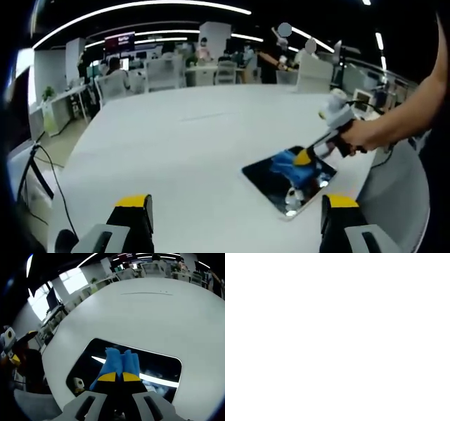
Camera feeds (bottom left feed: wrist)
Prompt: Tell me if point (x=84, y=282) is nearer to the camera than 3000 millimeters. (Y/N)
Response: N

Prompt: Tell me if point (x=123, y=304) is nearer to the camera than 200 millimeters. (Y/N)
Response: N

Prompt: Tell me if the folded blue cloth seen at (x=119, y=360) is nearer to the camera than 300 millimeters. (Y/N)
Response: Y

